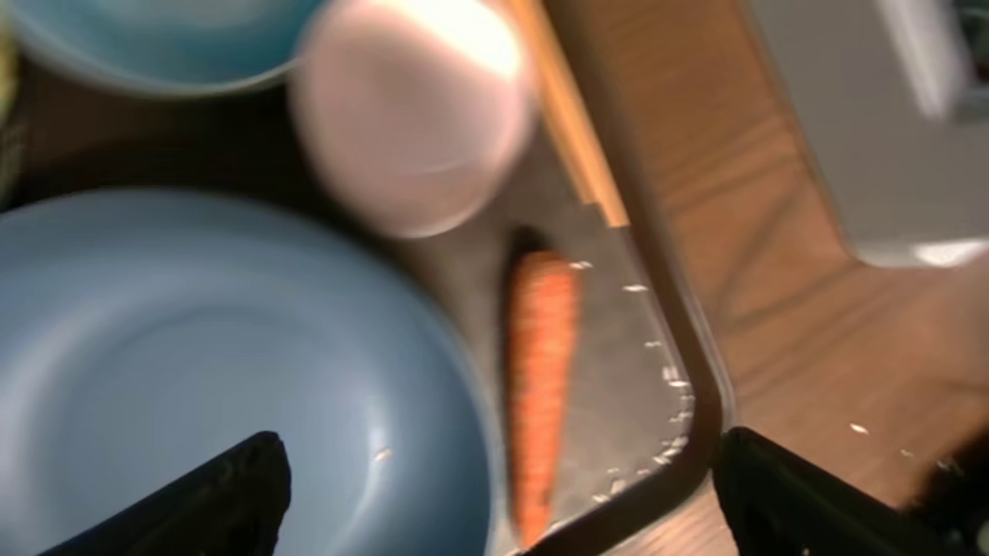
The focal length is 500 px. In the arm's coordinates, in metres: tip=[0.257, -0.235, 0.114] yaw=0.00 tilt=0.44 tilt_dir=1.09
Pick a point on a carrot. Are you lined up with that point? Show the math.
Carrot: pixel (544, 286)
Spot straight below the gripper: (435, 341)
Gap right in the picture ≈ 0.040 m
Gap up in the picture ≈ 0.025 m
Picture right, in the arm's axes = (cos(yaw), sin(yaw)) = (cos(0.00), sin(0.00)) = (1.000, 0.000)
Picture up, in the arm's axes = (-sin(yaw), cos(yaw)) = (0.000, 1.000)
Move = gap right * picture right + gap up * picture up = 0.040 * (1.000, 0.000) + 0.025 * (0.000, 1.000) = (0.040, 0.025) m
Goal = tip + move = (0.257, -0.235) + (0.040, 0.025) = (0.297, -0.210) m
Length of the move = sqrt(0.040^2 + 0.025^2) = 0.047 m
Lined up (within 0.02 m)? 0.047 >= 0.02, so no
